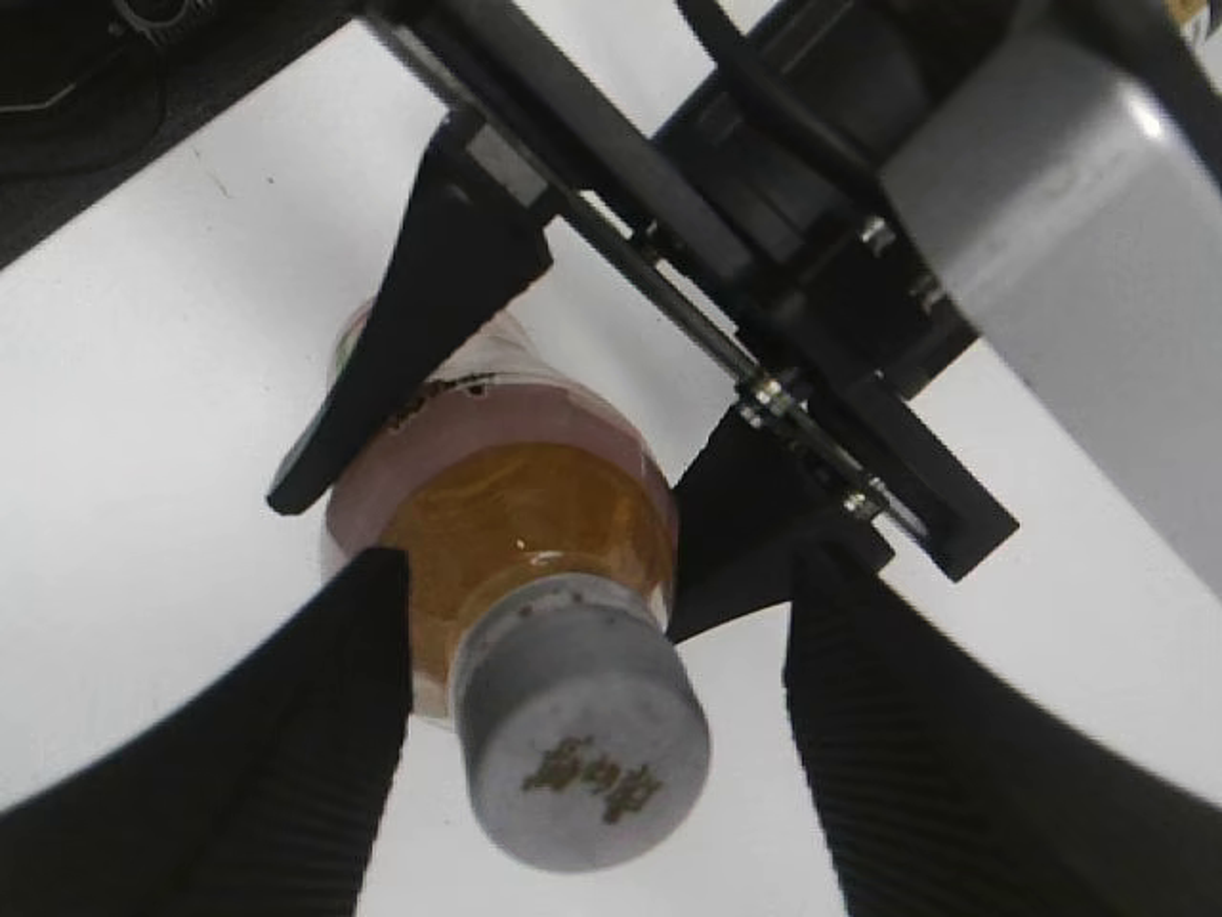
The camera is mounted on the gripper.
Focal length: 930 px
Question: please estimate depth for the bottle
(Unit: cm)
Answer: 14.2

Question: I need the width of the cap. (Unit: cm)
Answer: 2.7

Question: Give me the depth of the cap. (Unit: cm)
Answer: 10.7

